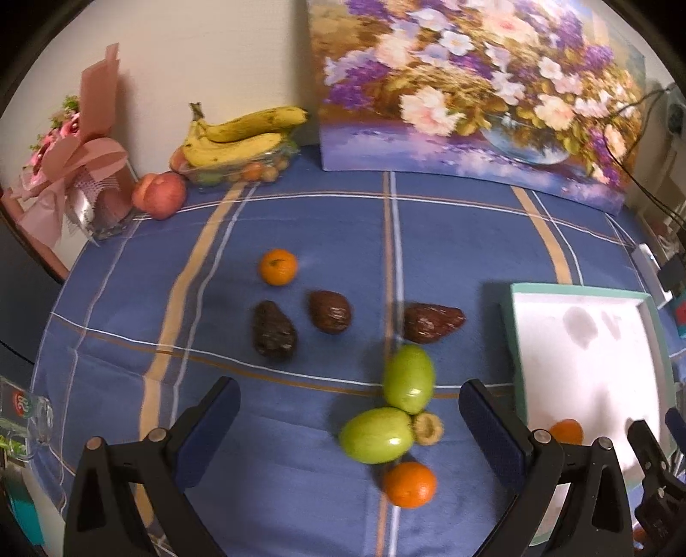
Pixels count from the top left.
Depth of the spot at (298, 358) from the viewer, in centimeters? About 21.2 centimeters.
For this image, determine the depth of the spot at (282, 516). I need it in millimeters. Looks like 145 millimeters.
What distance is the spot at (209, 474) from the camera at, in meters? Maybe 0.161 meters.
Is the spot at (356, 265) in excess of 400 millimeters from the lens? no
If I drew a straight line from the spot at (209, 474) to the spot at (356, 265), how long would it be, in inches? The distance is about 9.3 inches.
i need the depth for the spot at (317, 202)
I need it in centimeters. About 30.9 centimeters from the camera.
